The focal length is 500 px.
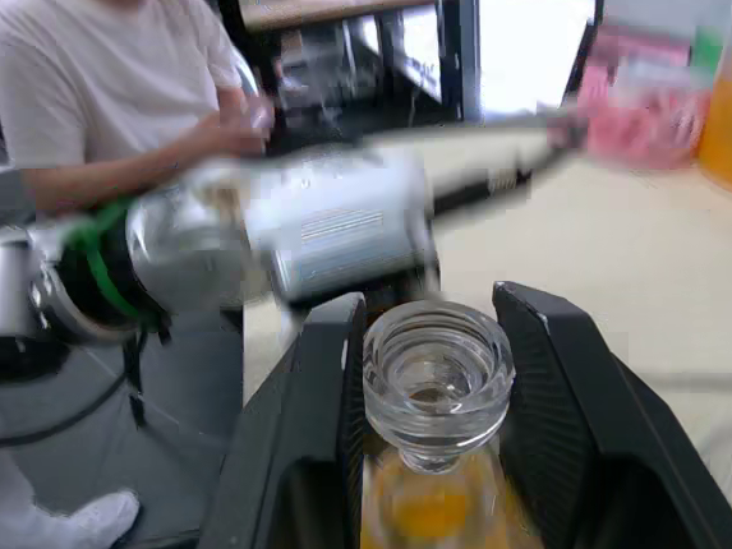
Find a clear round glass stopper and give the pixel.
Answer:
(433, 373)

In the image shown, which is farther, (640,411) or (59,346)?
(59,346)

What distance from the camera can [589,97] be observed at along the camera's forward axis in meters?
0.58

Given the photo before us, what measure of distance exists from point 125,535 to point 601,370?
1.26 meters

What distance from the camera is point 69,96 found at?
32.17 inches

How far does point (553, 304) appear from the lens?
0.08 meters

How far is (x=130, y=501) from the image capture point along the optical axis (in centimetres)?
109.0

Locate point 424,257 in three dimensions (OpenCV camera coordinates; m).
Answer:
(0.018, -0.005, 0.153)

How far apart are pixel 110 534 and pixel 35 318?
0.98 m

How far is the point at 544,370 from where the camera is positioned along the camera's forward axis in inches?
2.78

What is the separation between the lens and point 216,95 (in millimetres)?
1028

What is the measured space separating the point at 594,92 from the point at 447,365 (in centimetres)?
59.1

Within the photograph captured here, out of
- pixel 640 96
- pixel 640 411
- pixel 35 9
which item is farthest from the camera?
pixel 35 9

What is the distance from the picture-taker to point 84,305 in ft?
0.80

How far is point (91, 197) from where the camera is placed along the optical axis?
796 mm

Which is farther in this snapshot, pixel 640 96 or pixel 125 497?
pixel 125 497

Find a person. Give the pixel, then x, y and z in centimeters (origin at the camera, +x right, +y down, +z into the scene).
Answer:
[104,79], at (-43.5, -32.4, 83.7)

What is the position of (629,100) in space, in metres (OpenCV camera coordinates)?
(0.290, -0.192, 0.534)

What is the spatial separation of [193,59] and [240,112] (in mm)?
264
